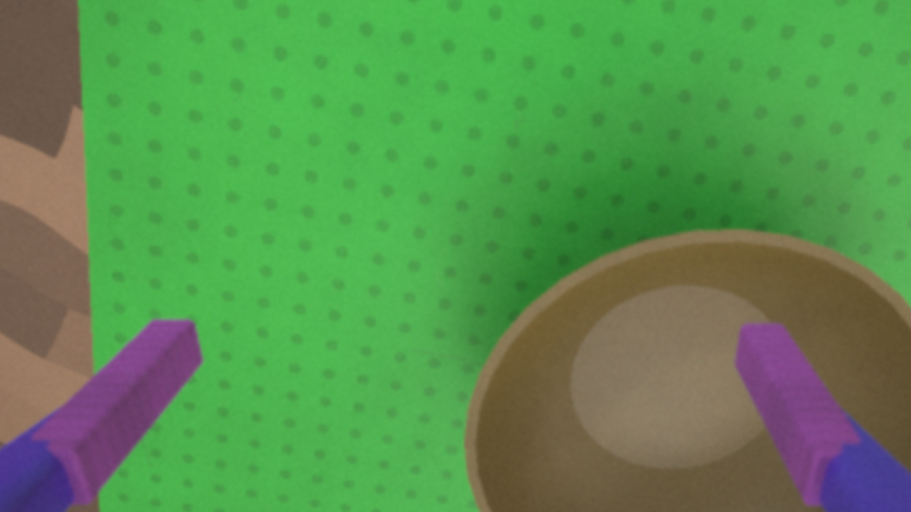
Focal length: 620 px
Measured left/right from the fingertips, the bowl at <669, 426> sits 55 mm right.
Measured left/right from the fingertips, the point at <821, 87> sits 89 mm right.
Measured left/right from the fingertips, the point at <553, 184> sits 18 mm right.
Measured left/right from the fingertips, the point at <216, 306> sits 84 mm left.
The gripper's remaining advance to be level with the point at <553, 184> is 65 mm.
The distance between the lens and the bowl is 199 mm.
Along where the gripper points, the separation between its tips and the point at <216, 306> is 65 mm.
